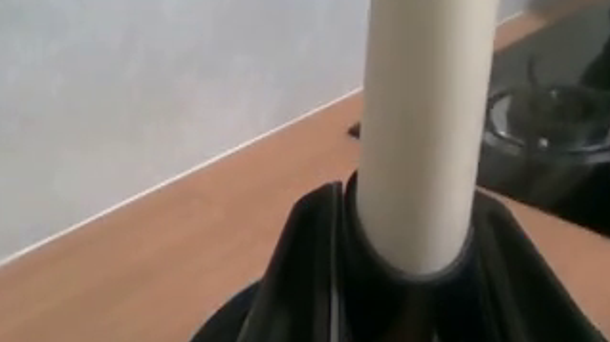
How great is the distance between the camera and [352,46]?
0.805 metres

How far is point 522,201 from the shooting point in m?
0.546

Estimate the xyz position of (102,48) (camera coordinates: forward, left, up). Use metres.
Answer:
(0.587, 0.180, 0.108)

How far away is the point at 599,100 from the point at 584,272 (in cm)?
26.5

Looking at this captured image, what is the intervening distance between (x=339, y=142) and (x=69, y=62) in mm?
291

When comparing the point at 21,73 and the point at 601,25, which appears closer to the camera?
the point at 21,73

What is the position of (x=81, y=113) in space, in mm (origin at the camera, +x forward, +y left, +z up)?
(595, 203, 51)

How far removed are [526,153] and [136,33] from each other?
15.40 inches

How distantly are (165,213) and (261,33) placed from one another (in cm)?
22.8

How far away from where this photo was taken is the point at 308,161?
0.688 m

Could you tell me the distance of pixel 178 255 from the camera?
553 millimetres

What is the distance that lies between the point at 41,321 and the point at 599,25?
2.551 ft

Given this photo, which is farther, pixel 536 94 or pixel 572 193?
pixel 536 94

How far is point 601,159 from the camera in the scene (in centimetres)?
58.8

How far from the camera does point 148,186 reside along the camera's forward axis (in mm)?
670

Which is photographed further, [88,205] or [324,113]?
[324,113]

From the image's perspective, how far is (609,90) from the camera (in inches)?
26.78

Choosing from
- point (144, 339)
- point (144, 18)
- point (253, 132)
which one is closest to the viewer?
point (144, 339)

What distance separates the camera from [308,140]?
28.75 inches

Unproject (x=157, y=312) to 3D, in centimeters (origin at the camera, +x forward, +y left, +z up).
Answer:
(48.9, 11.4, -11.1)

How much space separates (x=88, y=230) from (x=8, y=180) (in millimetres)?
80

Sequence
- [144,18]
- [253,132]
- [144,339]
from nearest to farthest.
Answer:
[144,339] < [144,18] < [253,132]

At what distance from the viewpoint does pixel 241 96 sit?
0.721 m
